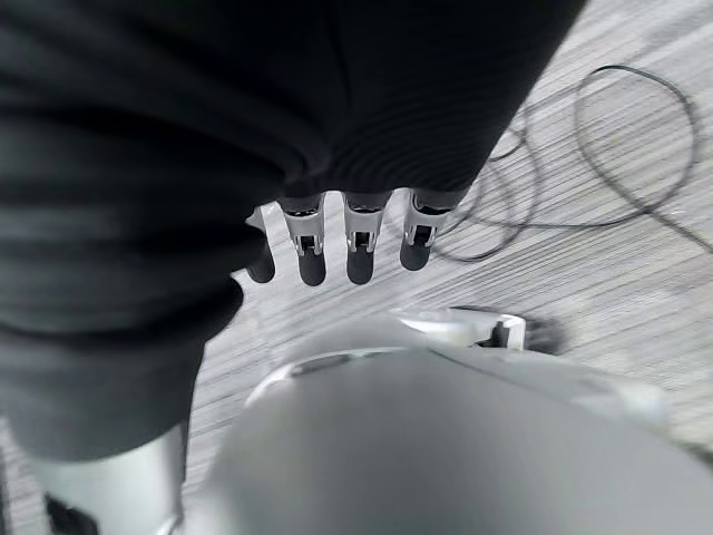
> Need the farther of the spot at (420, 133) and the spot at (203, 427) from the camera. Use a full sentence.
Of the spot at (420, 133) and the spot at (203, 427), the camera is farther from the spot at (203, 427).
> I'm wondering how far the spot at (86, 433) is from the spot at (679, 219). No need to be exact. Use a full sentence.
The Euclidean distance from the spot at (679, 219) to the spot at (86, 433) measures 730 mm.
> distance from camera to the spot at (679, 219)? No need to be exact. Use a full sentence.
Relative to the camera, the spot at (679, 219) sits at a depth of 523 mm.
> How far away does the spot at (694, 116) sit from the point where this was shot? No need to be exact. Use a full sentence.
The depth at the spot at (694, 116) is 530 mm.
